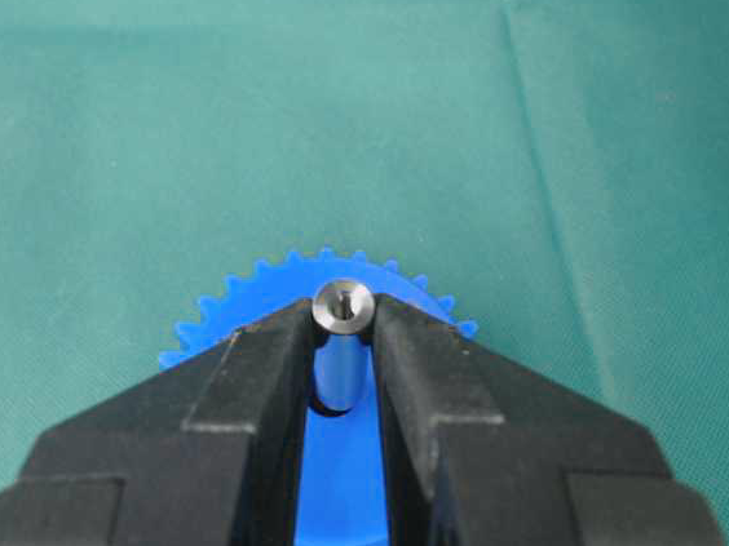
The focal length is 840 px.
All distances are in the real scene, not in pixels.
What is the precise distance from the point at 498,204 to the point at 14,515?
17.9 centimetres

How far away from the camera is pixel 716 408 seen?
21.4 centimetres

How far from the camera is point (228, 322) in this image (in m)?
0.19

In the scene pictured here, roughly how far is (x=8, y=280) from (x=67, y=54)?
7.4 cm

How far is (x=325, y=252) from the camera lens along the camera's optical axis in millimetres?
204

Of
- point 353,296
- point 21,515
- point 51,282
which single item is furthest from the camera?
point 51,282

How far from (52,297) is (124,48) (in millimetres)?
81

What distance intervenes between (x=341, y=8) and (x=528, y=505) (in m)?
0.21

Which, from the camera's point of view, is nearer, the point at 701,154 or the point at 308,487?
the point at 308,487

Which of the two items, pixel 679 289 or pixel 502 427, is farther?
pixel 679 289

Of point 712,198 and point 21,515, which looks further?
point 712,198

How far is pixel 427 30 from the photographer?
0.26 metres

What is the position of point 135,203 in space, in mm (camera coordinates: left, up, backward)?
(63, 19, -229)

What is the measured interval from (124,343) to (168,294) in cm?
1.7

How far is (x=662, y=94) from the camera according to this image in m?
0.25

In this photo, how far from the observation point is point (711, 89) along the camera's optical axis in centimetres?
25.3

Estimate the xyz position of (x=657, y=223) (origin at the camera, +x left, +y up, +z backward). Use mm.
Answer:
(-81, 14, -234)

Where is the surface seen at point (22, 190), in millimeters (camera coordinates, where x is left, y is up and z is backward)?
(94, 23, -229)

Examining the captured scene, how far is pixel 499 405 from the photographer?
0.10m

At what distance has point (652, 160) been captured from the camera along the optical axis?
24.2 centimetres

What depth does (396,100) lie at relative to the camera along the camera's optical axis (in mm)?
247

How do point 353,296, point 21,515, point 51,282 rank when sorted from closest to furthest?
point 21,515 < point 353,296 < point 51,282

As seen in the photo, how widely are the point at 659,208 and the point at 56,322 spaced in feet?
0.54
